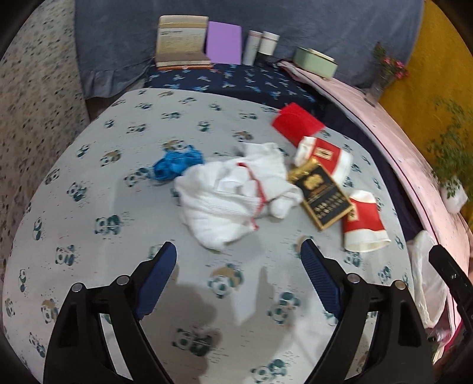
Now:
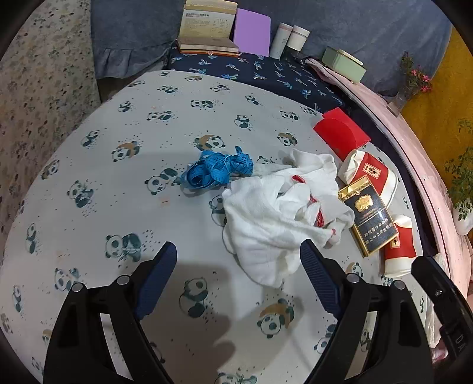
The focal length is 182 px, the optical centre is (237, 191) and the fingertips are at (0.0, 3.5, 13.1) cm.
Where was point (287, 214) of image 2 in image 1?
[225, 191]
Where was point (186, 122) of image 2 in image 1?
[157, 132]
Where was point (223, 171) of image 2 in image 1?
[181, 165]
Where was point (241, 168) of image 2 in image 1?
[192, 160]
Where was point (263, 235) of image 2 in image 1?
[204, 206]
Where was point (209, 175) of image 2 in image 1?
[168, 168]
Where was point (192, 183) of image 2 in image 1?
[156, 176]
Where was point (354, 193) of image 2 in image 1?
[303, 174]
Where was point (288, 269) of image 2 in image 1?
[230, 235]
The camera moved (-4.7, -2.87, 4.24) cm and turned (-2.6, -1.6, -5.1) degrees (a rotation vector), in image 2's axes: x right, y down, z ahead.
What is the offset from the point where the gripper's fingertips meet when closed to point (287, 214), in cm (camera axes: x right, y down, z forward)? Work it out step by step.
In image 1: (225, 191)
Lens distortion: small
Without the rotation = (225, 191) rotated by (2.6, 1.6, 5.1) degrees = (230, 182)
Disparity in x = 230 - 287 = -57 px
Pixels from centre = 230 - 237 = -7 px
Depth = (focal length * move right - pixels from centre * move ahead) / disparity = (182 * (-4.7) - (-7) * 4.24) / (-57) = (-855.4 - (-29.68)) / (-57) = -825.72 / (-57) = 14.5 cm
Right of the camera = (x - centre x) * depth / focal length = (287 - 237) * 14.5 / 182 = 4.0 cm
Down from the camera = (y - centre y) * depth / focal length = (214 - 191) * 14.5 / 182 = 1.8 cm
Offset = (right, down, depth) - fingertips = (4.0, 1.8, 14.5) - (0.0, 3.5, 13.1) = (4.0, -1.7, 1.4) cm
Between the fingers? no
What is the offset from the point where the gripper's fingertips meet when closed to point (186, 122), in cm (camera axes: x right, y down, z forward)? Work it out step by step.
In image 1: (157, 132)
Lens distortion: too large to triangulate
Estimated depth ~ 22.4 cm
Right of the camera ~ -6.7 cm
Down from the camera ~ -9.3 cm
Offset = (right, down, depth) - fingertips = (-6.7, -9.3, 22.4) - (0.0, 3.5, 13.1) = (-6.7, -12.8, 9.3) cm
Between the fingers? no
